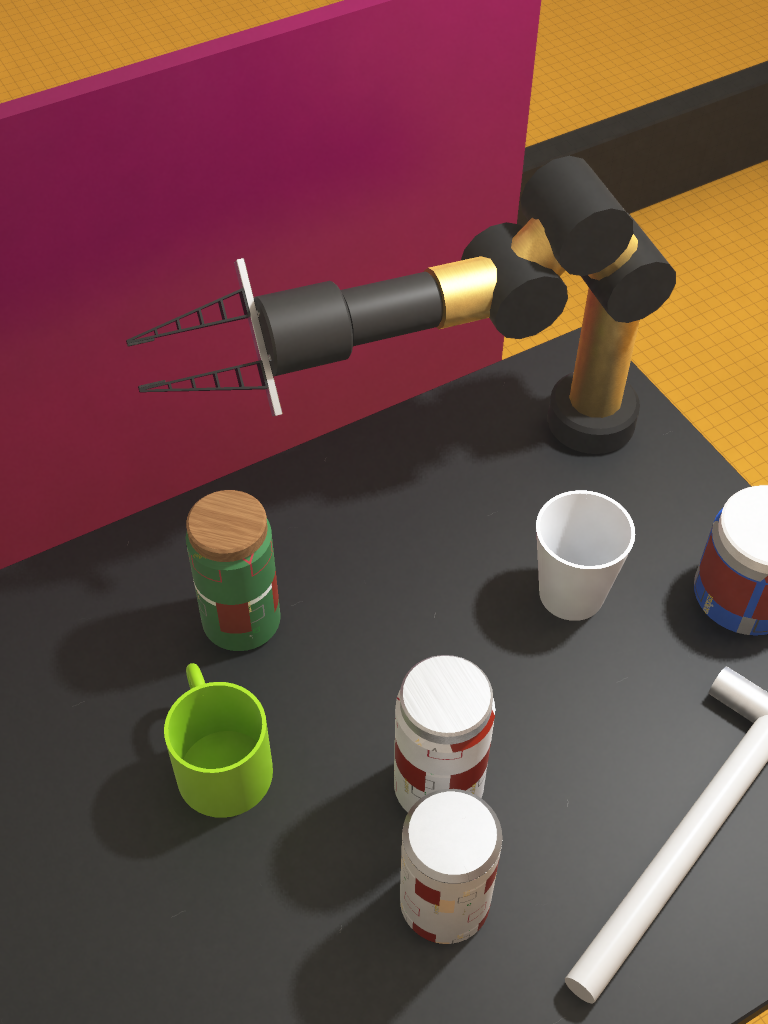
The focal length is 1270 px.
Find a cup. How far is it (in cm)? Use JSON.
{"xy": [583, 542], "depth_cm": 108.8}
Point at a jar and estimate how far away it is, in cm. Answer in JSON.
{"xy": [233, 569], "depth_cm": 96.4}
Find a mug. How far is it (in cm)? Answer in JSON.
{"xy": [219, 741], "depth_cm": 100.6}
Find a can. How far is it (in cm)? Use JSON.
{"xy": [449, 865], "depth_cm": 82.1}
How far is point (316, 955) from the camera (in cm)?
90.7
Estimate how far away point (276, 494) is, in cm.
116.5
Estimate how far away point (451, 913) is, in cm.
86.1
